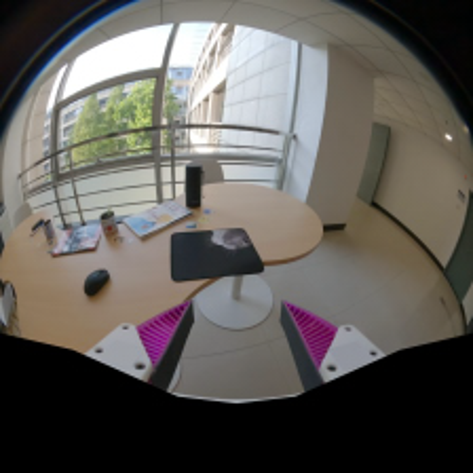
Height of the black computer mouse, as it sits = 3.4cm.
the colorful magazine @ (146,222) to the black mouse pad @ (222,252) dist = 36.9cm.
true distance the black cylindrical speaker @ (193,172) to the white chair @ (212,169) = 85.3cm.
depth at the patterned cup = 60.9cm.
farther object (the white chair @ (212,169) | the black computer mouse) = The white chair.
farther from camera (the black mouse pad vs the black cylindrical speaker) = The black cylindrical speaker.
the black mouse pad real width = 28.7cm.
